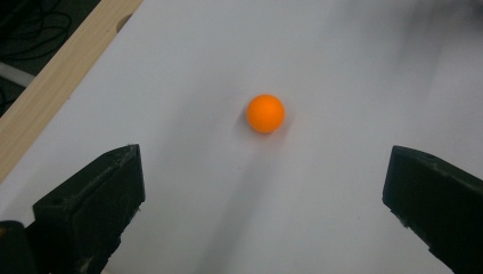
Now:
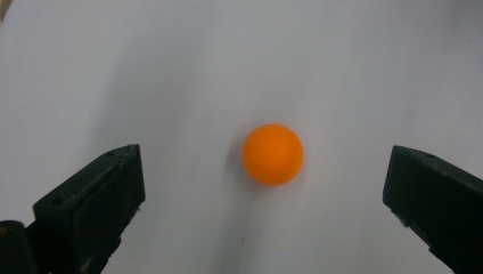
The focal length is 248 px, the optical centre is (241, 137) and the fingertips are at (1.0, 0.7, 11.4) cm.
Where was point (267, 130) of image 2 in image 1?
[261, 99]
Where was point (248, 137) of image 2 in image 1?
[249, 103]
